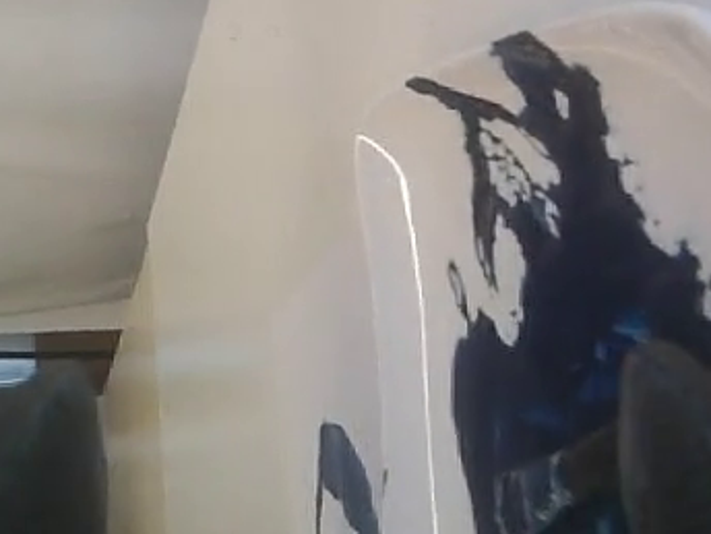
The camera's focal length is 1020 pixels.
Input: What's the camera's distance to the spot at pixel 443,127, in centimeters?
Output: 33.9 cm.
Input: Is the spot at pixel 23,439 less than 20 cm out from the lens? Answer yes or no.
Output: Yes.
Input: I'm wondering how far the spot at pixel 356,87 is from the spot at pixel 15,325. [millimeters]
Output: 1582 mm.
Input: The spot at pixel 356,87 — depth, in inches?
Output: 18.0 in.
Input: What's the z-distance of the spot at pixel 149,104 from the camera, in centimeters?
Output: 117.3 cm.
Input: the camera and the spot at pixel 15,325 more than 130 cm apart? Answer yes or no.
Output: Yes.
